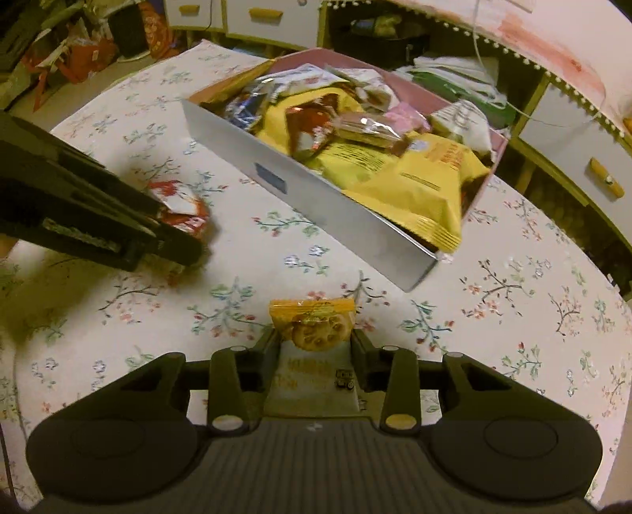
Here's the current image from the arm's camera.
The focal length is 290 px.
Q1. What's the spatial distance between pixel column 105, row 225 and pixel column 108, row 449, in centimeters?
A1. approx. 7.0 centimetres

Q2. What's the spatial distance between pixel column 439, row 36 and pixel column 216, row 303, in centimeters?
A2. approx. 80.0 centimetres

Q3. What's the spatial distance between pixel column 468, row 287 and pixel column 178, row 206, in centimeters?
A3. approx. 20.3 centimetres

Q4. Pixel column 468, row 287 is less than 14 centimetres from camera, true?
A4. no

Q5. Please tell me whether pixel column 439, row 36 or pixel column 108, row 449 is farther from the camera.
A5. pixel column 439, row 36

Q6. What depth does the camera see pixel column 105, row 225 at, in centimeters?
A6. approx. 7.9 centimetres

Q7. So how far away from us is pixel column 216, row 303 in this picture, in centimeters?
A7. approx. 17.3 centimetres

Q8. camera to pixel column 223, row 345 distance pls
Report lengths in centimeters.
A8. approx. 16.0 centimetres

